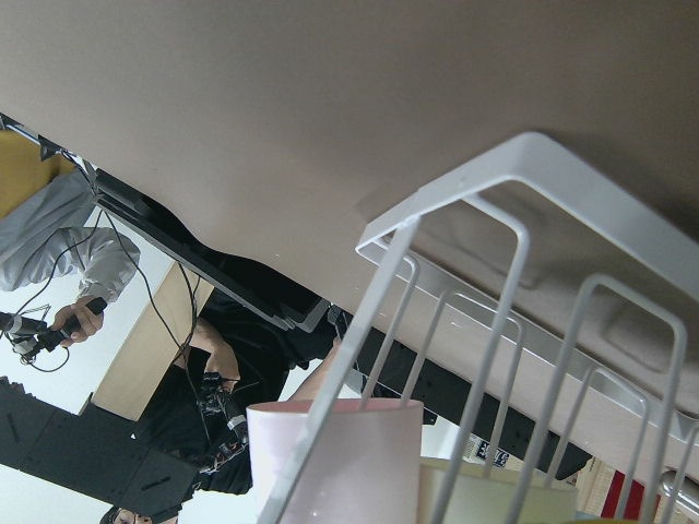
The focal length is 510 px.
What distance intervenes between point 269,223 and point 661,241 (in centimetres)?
24.2

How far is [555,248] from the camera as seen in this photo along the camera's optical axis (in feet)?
0.595

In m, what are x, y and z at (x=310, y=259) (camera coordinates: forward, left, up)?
(0.374, 0.029, 0.004)

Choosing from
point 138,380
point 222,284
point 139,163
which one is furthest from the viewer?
point 138,380

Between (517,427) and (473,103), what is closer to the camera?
(473,103)

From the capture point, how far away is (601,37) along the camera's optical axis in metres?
0.096

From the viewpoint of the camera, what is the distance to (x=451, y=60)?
0.394 feet

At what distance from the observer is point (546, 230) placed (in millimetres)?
173

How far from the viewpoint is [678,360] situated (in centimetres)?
16.8

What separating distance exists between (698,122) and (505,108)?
41 millimetres

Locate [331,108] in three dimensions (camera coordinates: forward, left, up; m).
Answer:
(0.166, 0.006, 0.051)

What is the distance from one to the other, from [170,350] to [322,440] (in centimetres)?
91.2

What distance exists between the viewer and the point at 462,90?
0.128 m

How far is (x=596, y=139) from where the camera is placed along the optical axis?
4.78 inches

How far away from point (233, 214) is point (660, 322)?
0.266 m

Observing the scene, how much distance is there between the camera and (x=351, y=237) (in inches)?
11.03

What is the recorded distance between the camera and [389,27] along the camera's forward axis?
0.393 feet

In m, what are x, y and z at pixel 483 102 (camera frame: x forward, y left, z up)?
(0.128, -0.034, 0.041)

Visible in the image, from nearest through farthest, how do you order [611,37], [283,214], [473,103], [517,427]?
[611,37] → [473,103] → [283,214] → [517,427]

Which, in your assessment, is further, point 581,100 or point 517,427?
point 517,427

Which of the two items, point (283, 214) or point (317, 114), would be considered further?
point (283, 214)

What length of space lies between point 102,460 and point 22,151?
0.750 metres

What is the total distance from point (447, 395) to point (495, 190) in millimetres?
441
